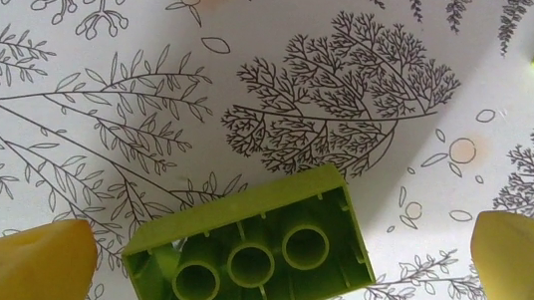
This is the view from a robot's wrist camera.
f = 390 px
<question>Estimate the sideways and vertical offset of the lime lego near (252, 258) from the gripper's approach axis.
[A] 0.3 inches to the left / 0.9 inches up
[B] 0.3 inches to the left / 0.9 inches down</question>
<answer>[B] 0.3 inches to the left / 0.9 inches down</answer>
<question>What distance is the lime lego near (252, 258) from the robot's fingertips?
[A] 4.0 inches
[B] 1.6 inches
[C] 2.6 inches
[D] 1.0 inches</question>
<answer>[D] 1.0 inches</answer>
